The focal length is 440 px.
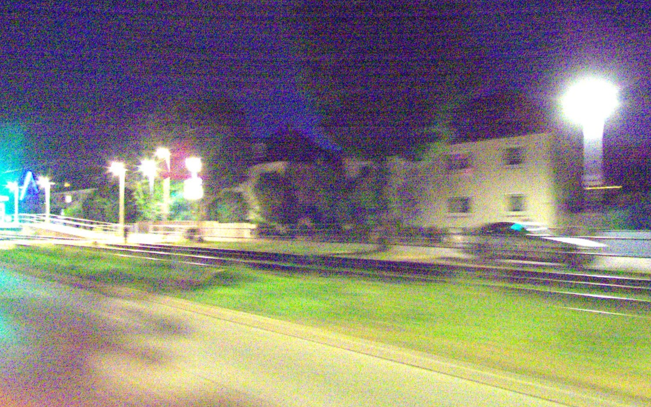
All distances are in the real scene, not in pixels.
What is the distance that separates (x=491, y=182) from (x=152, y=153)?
81.0 feet

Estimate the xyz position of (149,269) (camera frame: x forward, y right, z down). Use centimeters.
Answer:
(1035, -411, 150)

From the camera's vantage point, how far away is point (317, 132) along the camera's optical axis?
749 inches

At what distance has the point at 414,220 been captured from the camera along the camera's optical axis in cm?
3182

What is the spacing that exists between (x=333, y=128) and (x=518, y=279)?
10874 millimetres

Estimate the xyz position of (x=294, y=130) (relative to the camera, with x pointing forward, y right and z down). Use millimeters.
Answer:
(46315, -3197, -7465)

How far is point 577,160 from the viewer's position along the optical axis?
32706 millimetres

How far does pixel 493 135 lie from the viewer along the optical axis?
2807 centimetres

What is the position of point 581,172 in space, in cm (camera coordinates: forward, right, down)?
(3353, 1951, -226)

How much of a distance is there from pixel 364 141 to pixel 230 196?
70.7 ft

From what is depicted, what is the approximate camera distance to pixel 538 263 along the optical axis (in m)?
13.1

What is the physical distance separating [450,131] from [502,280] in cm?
736

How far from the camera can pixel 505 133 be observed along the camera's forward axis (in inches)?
1079

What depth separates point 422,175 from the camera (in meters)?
31.6

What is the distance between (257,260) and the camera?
15716 mm

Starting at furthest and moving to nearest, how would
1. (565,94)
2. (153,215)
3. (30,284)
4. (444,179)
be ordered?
(153,215)
(444,179)
(565,94)
(30,284)

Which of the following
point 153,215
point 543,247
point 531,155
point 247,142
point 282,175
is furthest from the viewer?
point 153,215

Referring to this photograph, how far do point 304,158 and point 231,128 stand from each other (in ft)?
32.5

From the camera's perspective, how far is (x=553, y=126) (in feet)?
84.4

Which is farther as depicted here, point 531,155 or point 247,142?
point 247,142

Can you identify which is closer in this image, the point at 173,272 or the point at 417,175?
the point at 173,272

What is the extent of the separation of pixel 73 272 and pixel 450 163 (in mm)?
25315

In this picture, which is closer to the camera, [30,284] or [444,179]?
[30,284]
